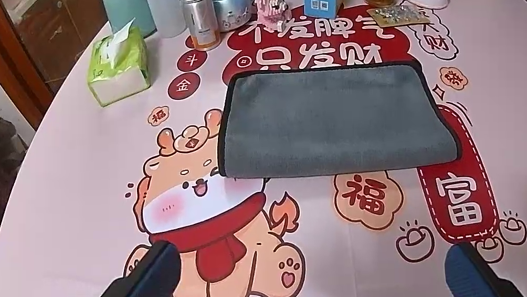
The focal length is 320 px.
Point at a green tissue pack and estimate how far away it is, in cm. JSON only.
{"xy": [118, 65], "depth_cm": 44.3}
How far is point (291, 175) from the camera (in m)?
0.373
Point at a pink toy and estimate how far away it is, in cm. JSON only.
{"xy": [274, 3], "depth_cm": 52.6}
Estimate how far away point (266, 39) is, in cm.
55.3
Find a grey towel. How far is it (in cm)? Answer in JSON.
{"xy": [337, 123], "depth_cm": 41.4}
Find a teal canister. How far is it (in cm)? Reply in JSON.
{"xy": [128, 3], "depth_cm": 51.0}
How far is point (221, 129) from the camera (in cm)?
39.4
